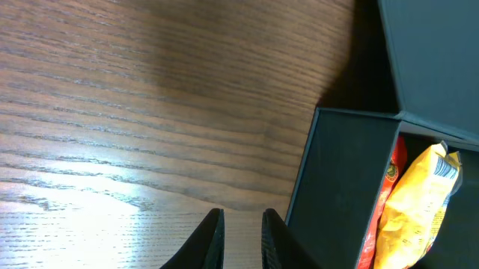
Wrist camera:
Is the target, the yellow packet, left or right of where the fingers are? right
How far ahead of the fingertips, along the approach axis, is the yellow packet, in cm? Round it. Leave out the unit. 11
